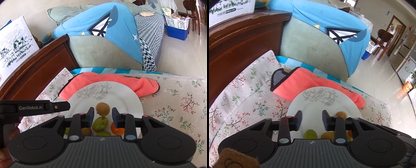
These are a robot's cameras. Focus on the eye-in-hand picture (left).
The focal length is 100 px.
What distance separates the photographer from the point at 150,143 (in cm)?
4.7

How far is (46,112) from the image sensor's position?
104 mm

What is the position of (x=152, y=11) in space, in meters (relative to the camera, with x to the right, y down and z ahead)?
(0.813, -1.217, 1.032)

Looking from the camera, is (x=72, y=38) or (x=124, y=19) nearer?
(x=124, y=19)

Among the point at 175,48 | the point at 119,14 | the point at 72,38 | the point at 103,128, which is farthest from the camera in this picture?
the point at 175,48

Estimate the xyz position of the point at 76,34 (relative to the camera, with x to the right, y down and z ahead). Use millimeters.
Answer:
(-106, -214, 340)

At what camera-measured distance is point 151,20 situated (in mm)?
705

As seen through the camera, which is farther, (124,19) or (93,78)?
(93,78)

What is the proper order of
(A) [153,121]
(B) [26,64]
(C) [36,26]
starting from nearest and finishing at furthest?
1. (A) [153,121]
2. (B) [26,64]
3. (C) [36,26]

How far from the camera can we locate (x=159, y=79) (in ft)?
0.79

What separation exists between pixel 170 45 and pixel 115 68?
115.9cm

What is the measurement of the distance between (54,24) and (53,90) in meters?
0.62

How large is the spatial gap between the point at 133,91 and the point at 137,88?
0.076 feet

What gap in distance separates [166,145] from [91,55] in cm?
39.9

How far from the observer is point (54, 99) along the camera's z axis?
13.36 inches

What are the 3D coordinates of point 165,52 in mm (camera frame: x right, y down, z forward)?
(744, -408, 895)

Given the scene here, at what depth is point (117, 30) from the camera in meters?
0.25

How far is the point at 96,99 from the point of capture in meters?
0.25

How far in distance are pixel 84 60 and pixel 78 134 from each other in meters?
0.42

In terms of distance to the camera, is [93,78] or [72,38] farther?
[72,38]

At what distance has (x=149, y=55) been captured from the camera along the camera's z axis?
0.35m

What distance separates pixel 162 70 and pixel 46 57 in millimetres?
848

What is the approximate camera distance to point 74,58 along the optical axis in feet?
1.53
